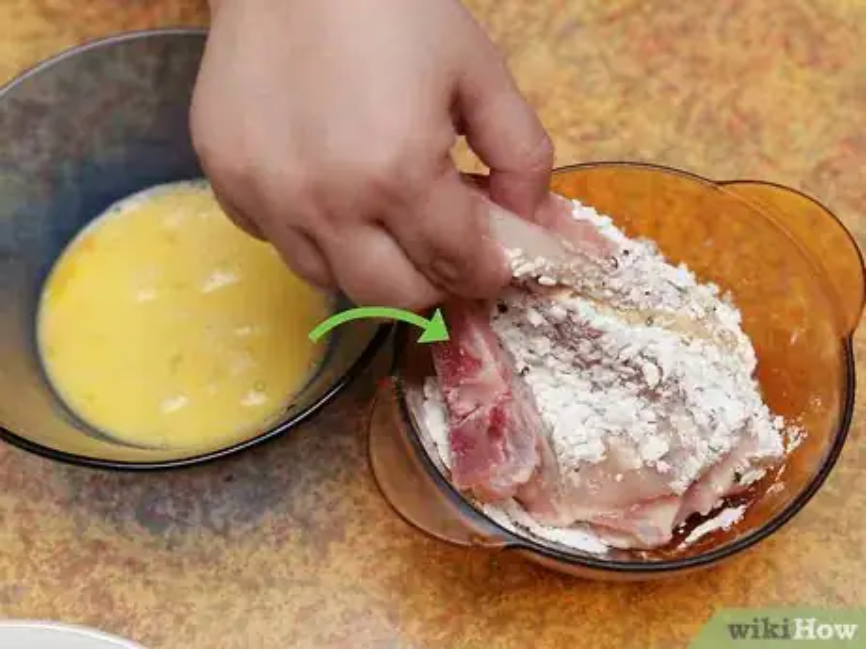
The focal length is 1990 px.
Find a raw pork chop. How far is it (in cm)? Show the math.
Pixel: (535, 441)
Opposite edges: (449, 305), (731, 493)
Apparent size = √((731 - 449)² + (493 - 305)²) = 339 px
Actual size ≈ 12.5 cm
Distance = focal length × actual size / apparent size = 1990 × 12.5 / 339 = 73.4 cm
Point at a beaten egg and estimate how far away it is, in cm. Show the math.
Pixel: (177, 324)
Opposite edges: (46, 286), (317, 362)
Apparent size = √((317 - 46)² + (362 - 286)²) = 281 px
Actual size ≈ 11.8 cm
Distance = focal length × actual size / apparent size = 1990 × 11.8 / 281 = 83.6 cm
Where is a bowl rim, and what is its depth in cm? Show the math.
Pixel: (648, 565)
Opposite edges: (441, 490), (855, 380)
Apparent size = √((855 - 441)² + (490 - 380)²) = 428 px
Actual size ≈ 15.5 cm
Distance = focal length × actual size / apparent size = 1990 × 15.5 / 428 = 72.1 cm
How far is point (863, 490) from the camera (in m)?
0.790
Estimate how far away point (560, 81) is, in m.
0.898
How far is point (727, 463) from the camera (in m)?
0.737
